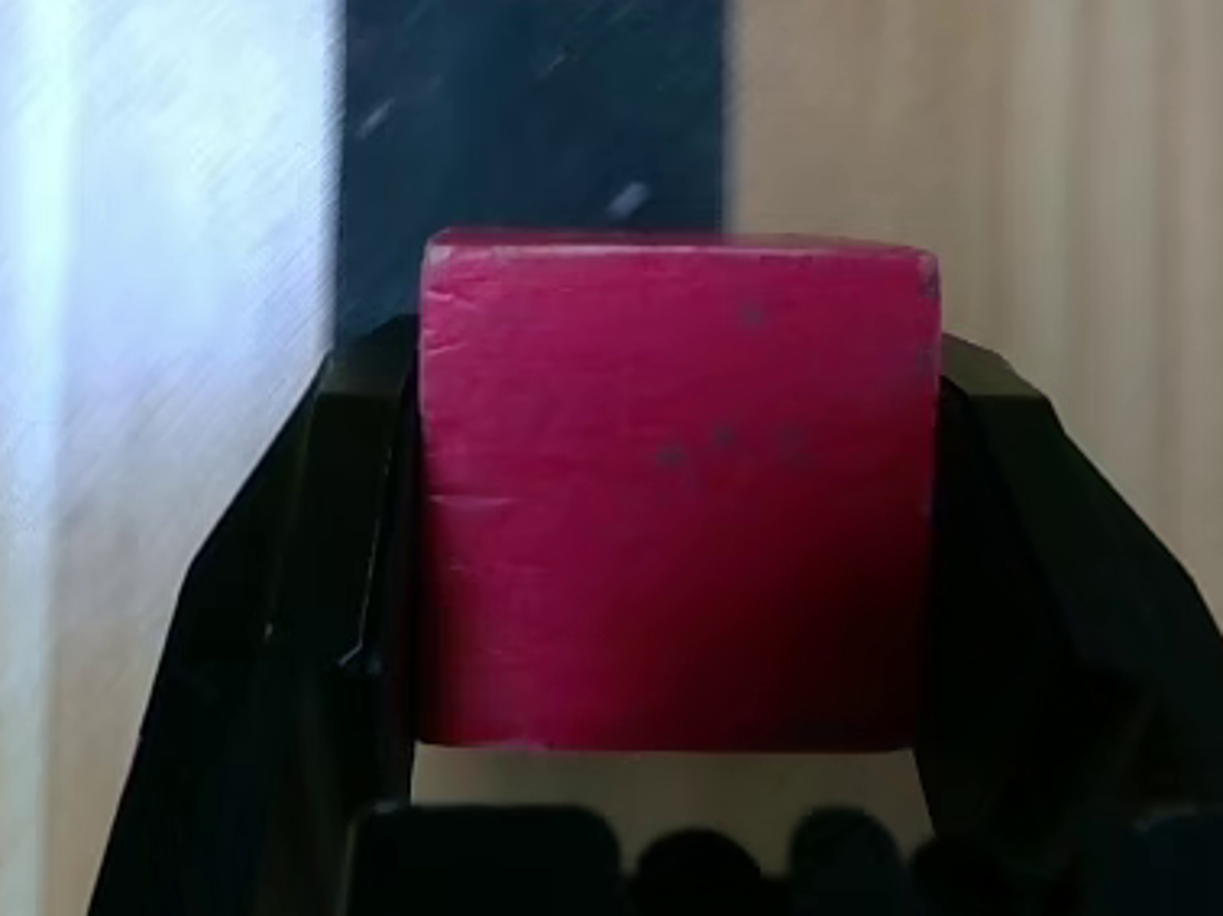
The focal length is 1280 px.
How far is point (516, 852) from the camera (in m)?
0.060
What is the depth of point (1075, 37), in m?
0.158
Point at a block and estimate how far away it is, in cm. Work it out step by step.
Pixel: (674, 487)
Edges: (418, 488), (929, 502)
Apparent size = sqrt((929 - 418)^2 + (502 - 488)^2) = 511 px
Actual size: about 3.9 cm
Depth = focal length * actual size / apparent size = 1280 * 3.9 / 511 = 9.8 cm
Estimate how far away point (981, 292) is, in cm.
15.5
